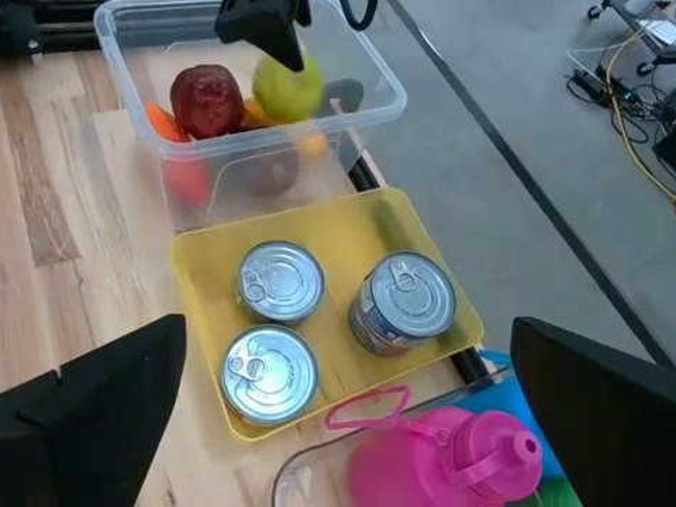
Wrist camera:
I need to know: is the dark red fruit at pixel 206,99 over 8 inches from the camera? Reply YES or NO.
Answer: YES
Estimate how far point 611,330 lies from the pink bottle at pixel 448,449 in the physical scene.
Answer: 71.2 inches
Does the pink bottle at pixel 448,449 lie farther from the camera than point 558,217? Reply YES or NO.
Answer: NO
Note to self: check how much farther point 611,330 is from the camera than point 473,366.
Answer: 52.2 inches
